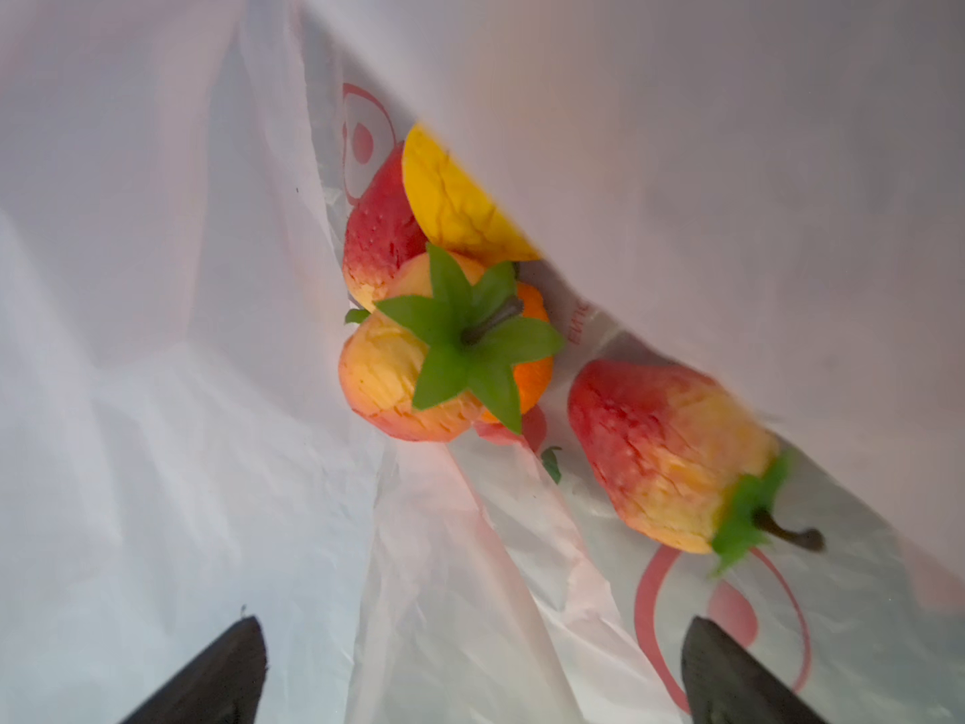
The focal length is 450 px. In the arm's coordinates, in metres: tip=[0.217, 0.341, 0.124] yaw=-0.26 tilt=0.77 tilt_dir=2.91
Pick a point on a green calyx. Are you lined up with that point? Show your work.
Green calyx: pixel (472, 325)
Where the gripper would land, going straight down: (625, 481)
Offset right in the picture ≈ -0.045 m
Offset up in the picture ≈ 0.041 m
Picture right, in the arm's axes = (cos(yaw), sin(yaw)) = (cos(-0.26), sin(-0.26)) = (0.966, -0.257)
Picture up, in the arm's axes = (-sin(yaw), cos(yaw)) = (0.257, 0.966)
Move = offset right * picture right + offset up * picture up = -0.045 * (0.966, -0.257) + 0.041 * (0.257, 0.966) = (-0.033, 0.051) m
Goal = tip + move = (0.217, 0.341) + (-0.033, 0.051) = (0.184, 0.392) m
Distance to move = sqrt((-0.033)^2 + 0.051^2) = 0.061 m
Lined up (within 0.02 m)? 0.061 >= 0.02, so no
